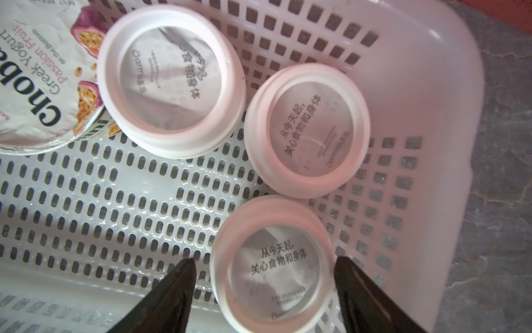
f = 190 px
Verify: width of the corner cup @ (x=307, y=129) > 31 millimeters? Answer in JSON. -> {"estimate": true}
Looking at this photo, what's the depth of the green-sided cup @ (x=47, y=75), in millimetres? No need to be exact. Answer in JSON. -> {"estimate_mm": 106}
